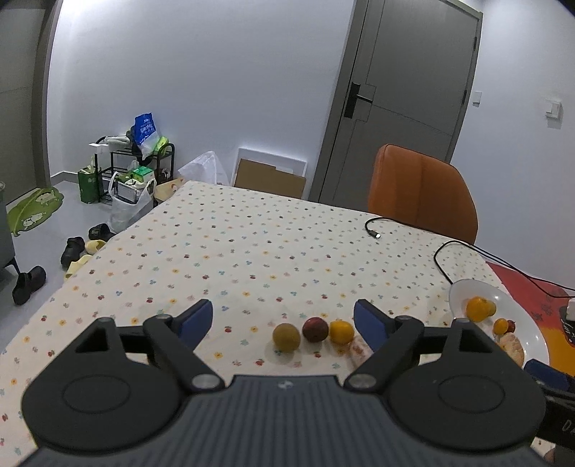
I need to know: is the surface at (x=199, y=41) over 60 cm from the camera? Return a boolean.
True
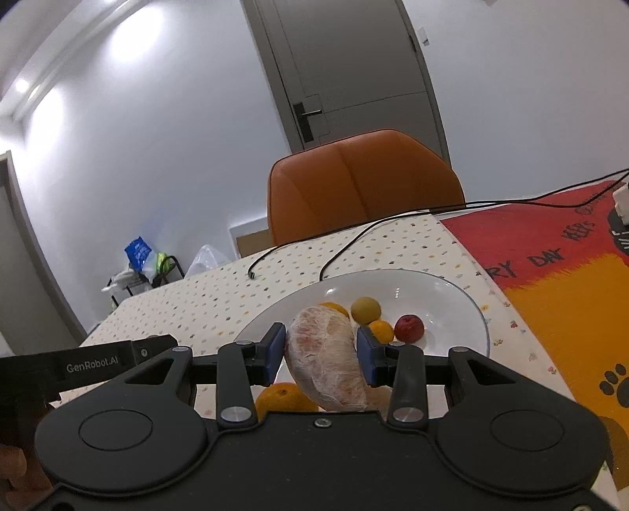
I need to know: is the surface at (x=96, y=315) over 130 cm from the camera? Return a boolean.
True
